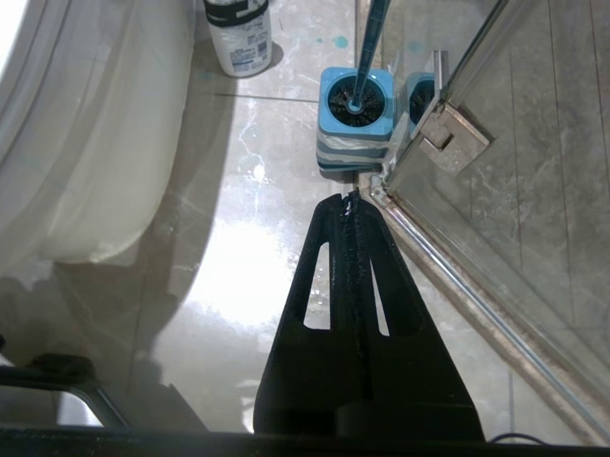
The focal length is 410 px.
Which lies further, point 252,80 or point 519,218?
point 252,80

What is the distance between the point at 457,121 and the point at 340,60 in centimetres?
35.0

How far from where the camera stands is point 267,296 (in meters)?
0.56

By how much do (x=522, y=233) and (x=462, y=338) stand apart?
0.16m

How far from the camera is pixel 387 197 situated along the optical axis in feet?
1.72

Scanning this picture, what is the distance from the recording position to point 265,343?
1.798 feet

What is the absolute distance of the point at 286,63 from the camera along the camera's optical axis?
65.8 cm

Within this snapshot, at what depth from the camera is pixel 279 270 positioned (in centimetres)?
57.3

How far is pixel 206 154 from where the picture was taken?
24.41 inches

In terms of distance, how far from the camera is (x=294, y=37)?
669mm

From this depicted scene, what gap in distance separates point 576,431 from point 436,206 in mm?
318

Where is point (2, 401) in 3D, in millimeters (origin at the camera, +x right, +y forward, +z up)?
(-261, 351, -149)

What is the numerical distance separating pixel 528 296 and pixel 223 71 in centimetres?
54.6

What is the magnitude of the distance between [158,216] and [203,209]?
64 millimetres

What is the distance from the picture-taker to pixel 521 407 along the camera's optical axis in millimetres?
515

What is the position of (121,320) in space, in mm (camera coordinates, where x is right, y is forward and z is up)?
(-250, 556, -125)

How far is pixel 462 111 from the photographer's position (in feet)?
1.17

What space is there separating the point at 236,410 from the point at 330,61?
0.53 metres

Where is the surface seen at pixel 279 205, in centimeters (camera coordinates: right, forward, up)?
(-3.8, 59.8, 3.3)
